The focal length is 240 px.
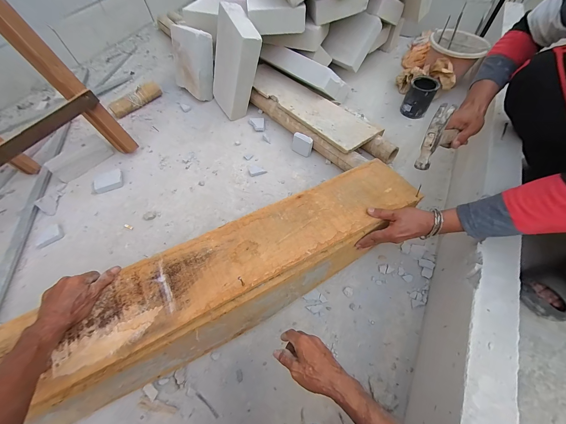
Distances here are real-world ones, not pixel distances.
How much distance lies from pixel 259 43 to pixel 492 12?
4.164 feet

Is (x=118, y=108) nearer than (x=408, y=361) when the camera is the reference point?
No

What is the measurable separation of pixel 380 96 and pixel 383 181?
2.293 feet

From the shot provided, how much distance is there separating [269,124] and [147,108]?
61.7cm

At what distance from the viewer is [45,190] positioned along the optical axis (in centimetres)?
85.3

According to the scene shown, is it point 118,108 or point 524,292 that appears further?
point 118,108

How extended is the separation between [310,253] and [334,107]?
67.5cm

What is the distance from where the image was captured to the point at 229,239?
1.700ft

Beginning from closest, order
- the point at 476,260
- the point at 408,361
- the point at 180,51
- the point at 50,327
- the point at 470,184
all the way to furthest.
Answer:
the point at 50,327
the point at 476,260
the point at 408,361
the point at 470,184
the point at 180,51

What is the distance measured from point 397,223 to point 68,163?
1.137m

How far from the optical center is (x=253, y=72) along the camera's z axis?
893 millimetres

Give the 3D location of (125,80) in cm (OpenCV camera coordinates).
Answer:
(-87.2, -73.0, 131.3)

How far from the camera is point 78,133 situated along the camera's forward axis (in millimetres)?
1085

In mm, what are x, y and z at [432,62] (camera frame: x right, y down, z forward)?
(651, -654, 1037)

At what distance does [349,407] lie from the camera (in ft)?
1.039

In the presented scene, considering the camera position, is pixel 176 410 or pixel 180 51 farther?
pixel 180 51

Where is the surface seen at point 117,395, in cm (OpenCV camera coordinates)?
(-35.6, 39.7, 51.3)

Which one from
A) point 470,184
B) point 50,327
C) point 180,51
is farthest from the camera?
point 180,51

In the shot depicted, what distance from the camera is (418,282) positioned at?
64.8 centimetres

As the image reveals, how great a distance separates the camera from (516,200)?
0.408 m

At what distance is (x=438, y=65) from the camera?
1.006 m

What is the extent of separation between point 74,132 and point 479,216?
58.55 inches

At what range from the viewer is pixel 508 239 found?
0.491 m
